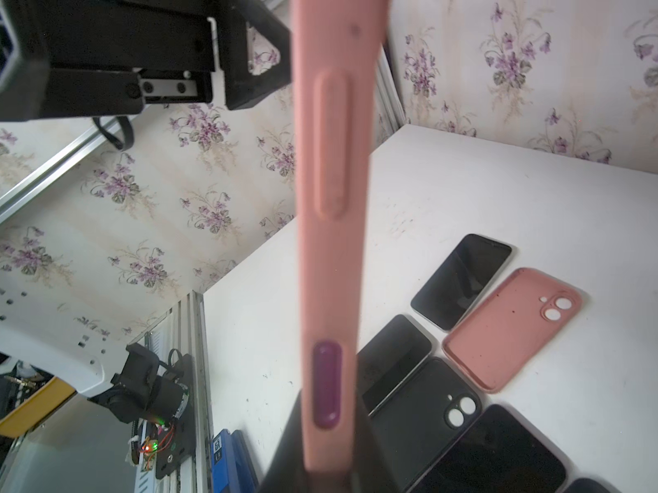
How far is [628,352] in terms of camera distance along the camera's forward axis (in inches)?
10.84

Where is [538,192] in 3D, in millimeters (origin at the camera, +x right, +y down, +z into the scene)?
(325, -78, 437)

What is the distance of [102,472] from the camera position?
497mm

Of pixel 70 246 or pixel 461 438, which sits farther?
pixel 70 246

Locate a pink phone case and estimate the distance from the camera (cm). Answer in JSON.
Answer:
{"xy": [331, 204], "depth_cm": 4.4}

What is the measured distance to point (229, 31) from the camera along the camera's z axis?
6.47 inches

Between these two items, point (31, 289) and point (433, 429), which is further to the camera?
point (31, 289)

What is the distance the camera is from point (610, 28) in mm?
362

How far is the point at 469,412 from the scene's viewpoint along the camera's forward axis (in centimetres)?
30.2

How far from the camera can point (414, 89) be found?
28.00 inches

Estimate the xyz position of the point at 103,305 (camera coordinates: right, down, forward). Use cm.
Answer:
(-57.4, 14.0, 68.8)

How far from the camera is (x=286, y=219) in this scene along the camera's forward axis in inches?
31.98

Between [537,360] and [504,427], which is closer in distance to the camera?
[504,427]

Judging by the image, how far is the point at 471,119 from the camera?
61.0 cm

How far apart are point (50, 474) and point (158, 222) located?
531mm

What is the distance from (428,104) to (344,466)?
2.557 ft

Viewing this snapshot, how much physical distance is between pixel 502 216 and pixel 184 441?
2.015 ft

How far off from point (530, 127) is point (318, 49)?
0.620 metres
